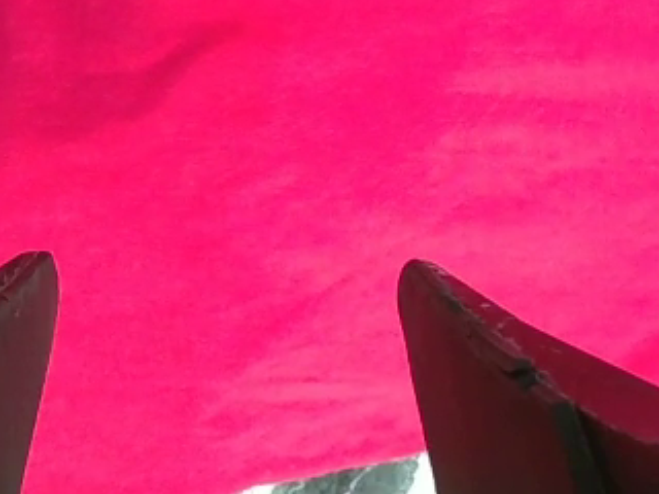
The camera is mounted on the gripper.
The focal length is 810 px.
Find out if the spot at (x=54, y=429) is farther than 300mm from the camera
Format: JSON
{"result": false}

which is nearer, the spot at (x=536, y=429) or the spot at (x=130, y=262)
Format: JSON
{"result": "spot at (x=536, y=429)"}

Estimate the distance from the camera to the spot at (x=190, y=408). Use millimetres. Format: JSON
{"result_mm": 224}

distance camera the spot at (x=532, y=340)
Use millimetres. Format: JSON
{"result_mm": 107}

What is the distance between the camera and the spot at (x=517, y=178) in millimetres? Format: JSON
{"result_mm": 238}

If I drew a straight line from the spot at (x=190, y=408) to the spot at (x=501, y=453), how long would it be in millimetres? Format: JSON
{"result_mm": 137}

